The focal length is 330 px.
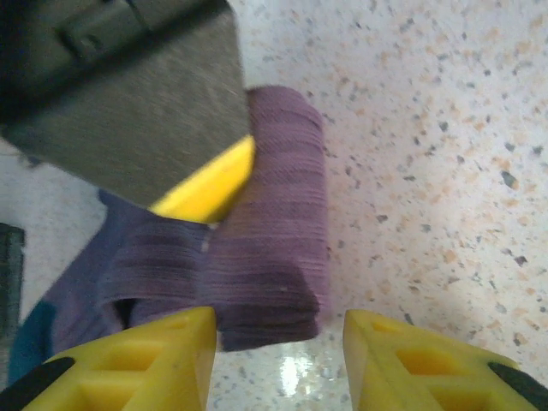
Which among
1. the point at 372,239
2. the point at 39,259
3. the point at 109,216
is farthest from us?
the point at 39,259

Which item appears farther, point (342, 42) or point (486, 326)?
point (342, 42)

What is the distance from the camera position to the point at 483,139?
0.100 metres

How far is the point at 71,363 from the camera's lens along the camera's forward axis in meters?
0.062

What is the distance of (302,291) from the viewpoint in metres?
0.097

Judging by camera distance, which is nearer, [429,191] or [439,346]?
[439,346]

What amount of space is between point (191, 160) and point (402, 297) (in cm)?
7.8

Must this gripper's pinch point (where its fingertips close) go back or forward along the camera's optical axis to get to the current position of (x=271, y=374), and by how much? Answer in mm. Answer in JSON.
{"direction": "forward", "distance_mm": 36}

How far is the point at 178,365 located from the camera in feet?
0.208

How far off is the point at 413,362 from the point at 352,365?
0.057ft

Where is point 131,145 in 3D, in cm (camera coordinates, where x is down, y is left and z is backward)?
(-1.4, 3.4, -8.0)

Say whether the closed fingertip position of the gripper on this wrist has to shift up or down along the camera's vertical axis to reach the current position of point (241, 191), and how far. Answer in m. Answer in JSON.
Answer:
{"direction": "up", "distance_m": 0.039}

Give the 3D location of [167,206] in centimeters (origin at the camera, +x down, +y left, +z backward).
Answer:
(0.0, 2.9, -9.2)

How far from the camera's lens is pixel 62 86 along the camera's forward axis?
0.233 feet

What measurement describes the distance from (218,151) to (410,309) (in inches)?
3.00

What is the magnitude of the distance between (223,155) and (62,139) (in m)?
0.038

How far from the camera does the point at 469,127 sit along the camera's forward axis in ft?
0.335

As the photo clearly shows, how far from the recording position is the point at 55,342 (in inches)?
7.67

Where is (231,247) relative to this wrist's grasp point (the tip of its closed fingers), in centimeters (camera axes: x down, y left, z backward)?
(-2.1, 1.5, -1.2)

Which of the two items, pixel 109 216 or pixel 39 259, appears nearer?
pixel 109 216

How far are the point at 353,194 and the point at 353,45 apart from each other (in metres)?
0.059

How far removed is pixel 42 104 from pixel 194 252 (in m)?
0.093

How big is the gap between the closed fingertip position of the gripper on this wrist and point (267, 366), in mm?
48

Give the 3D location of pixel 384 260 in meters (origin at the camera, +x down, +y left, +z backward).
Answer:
(0.019, -0.037, -0.111)

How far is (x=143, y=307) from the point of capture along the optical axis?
150 millimetres

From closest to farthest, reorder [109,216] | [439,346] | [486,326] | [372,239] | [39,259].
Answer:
1. [439,346]
2. [486,326]
3. [372,239]
4. [109,216]
5. [39,259]

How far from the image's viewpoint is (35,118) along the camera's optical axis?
69 mm
